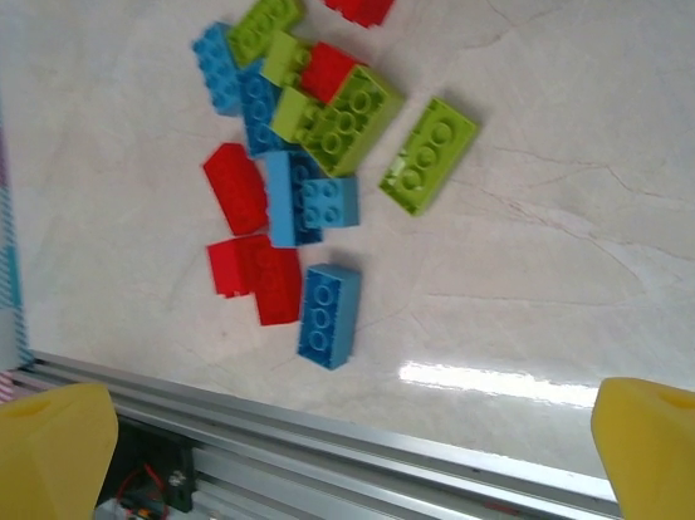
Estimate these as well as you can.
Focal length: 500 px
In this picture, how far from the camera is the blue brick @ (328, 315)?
Somewhere near 32.2 centimeters.
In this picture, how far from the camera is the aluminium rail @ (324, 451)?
Somewhere near 36.8 centimeters.
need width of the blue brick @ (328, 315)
Roughly 3.7 centimeters.
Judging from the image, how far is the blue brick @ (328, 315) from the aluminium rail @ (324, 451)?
12.0 centimeters
